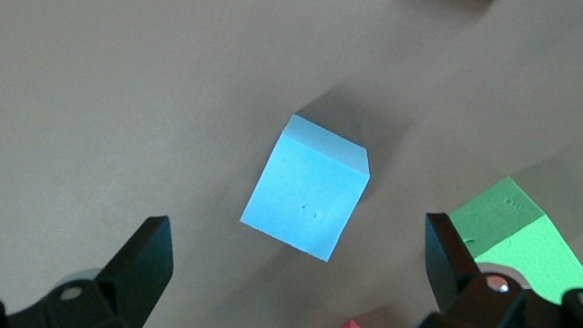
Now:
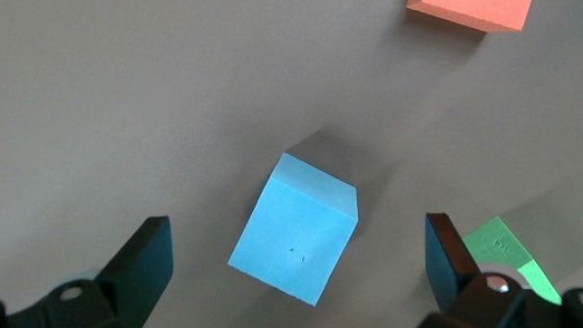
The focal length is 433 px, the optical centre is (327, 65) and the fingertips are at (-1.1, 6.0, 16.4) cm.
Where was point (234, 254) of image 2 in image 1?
[246, 212]
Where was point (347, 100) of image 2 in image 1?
[357, 61]
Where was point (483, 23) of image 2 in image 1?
out of view
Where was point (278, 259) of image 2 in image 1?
[290, 216]
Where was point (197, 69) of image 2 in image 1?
[205, 31]
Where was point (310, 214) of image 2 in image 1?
[321, 173]
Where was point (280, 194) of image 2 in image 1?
[291, 152]
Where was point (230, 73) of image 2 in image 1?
[238, 34]
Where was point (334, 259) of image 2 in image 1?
[346, 216]
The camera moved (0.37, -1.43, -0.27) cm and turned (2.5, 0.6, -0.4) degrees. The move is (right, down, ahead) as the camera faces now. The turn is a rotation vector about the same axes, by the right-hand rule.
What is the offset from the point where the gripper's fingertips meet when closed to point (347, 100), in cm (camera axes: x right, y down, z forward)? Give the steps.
Match in image 1: (357, 61)
Lens distortion: small
Corrected for the turn = (357, 61) rotated by (-2.5, -0.6, 0.4) degrees = (352, 80)
Shift in y = 80 - 100 = -20 px
Pixels from centre = 80 - 65 = 15 px
Depth = (focal length * move down - pixels from centre * move ahead) / shift = (433 * (-1.43) - 15 * (-0.27)) / (-20) = (-619.19 - (-4.05)) / (-20) = -615.14 / (-20) = 30.8 cm
Right of the camera = (x - centre x) * depth / focal length = (347 - 327) * 30.8 / 433 = 1.4 cm
Down from the camera = (y - centre y) * depth / focal length = (100 - 65) * 30.8 / 433 = 2.5 cm
Offset = (right, down, depth) - fingertips = (1.4, 2.5, 30.8) - (-1.1, 6.0, 16.4) = (2.5, -3.5, 14.4) cm
Would the fingertips close on that exact spot? no
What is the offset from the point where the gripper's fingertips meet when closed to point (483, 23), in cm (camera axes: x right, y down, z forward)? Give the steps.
Match in image 1: out of view, so can't triangulate
Depth by eye ~ 26.5 cm
Right of the camera = (x - centre x) * depth / focal length = (483 - 327) * 26.5 / 433 = 9.5 cm
Down from the camera = (y - centre y) * depth / focal length = (23 - 65) * 26.5 / 433 = -2.6 cm
Offset = (right, down, depth) - fingertips = (9.5, -2.6, 26.5) - (-1.1, 6.0, 16.4) = (10.6, -8.6, 10.1) cm
Would the fingertips close on that exact spot? no
